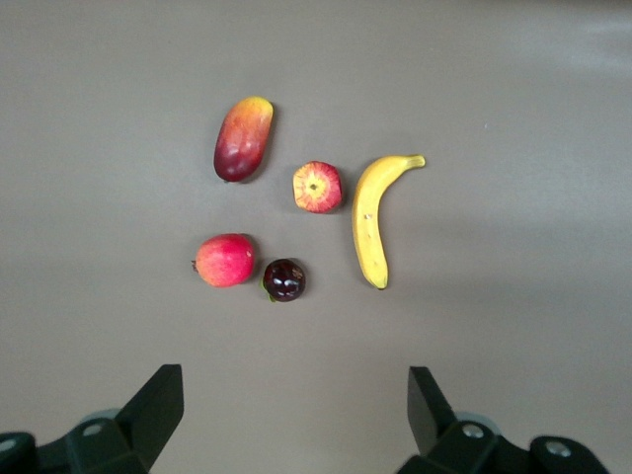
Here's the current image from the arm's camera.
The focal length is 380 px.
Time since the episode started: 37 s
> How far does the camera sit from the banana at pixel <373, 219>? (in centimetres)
About 51.6 cm
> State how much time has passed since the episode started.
37 s
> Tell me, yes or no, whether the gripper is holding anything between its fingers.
No
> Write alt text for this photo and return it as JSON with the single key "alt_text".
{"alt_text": "Several pieces of fruit spread out on a plain grey surface, with two black gripper fingers at the bottom edge."}
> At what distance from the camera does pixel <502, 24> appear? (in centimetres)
About 51.3 cm
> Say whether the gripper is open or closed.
Open
